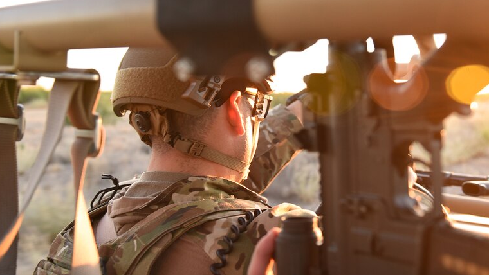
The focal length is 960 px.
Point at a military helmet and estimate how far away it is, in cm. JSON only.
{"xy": [168, 87], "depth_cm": 166.4}
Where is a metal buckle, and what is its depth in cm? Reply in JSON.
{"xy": [92, 136], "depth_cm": 128.1}
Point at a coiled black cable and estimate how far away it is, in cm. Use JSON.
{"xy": [223, 256], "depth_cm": 145.6}
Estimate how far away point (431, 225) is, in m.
1.073
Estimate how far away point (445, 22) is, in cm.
100.7
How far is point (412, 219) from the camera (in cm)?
108.3
